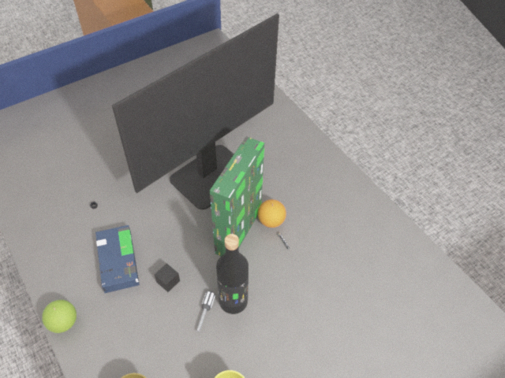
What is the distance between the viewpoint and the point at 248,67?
55.16 inches

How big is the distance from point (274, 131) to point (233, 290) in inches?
26.46

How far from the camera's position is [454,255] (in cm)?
226.8

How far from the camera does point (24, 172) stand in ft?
5.306

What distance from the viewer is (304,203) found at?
156.2 cm

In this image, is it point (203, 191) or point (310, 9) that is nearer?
point (203, 191)

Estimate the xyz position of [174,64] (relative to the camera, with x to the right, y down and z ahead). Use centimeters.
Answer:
(-28.9, -46.2, 193.7)

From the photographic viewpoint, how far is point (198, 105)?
1.345 m

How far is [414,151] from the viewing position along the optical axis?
2.632 m

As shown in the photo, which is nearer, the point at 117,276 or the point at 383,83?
the point at 117,276

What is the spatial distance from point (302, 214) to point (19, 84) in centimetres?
104.8

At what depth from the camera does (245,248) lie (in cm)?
146.4

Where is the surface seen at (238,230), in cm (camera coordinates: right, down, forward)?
(-3.7, 11.0, 138.9)

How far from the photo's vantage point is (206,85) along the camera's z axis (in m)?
1.319

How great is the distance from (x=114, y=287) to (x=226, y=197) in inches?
16.29

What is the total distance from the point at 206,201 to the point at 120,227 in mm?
260

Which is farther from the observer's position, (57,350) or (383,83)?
(383,83)
